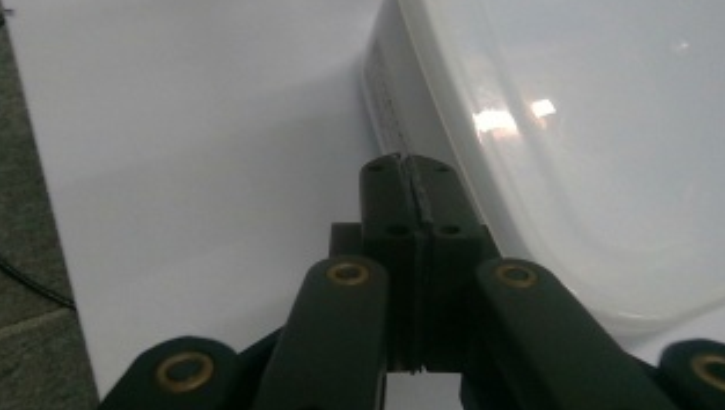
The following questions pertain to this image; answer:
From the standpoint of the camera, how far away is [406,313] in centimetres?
8.8

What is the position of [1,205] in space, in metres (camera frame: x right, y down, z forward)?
(-0.548, 0.000, 0.763)

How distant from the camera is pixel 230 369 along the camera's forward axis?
61mm

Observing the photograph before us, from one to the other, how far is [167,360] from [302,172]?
93 mm

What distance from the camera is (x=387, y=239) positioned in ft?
0.279

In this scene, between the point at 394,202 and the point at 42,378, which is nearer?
the point at 394,202

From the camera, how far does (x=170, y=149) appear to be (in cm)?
14.4

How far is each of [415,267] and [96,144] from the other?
104 millimetres

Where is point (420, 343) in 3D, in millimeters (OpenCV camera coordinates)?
(10, 25, 89)

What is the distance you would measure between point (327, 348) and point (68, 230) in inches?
4.01

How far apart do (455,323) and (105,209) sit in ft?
0.333

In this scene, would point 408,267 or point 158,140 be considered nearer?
point 408,267

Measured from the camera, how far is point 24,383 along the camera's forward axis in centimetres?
70.4

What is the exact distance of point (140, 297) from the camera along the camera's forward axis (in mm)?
133

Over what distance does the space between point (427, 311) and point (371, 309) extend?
1.9cm

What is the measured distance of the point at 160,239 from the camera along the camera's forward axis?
137 millimetres

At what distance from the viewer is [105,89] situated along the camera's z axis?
0.478 feet

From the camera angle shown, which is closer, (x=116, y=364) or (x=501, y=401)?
(x=501, y=401)

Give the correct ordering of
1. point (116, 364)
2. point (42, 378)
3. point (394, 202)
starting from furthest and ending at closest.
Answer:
point (42, 378) > point (116, 364) > point (394, 202)

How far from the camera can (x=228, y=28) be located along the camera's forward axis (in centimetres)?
15.8

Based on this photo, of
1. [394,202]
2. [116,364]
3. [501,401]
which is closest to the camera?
[501,401]

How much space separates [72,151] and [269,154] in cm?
5.4

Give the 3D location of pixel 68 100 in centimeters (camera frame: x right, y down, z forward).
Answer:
(-8.3, -2.9, 14.3)
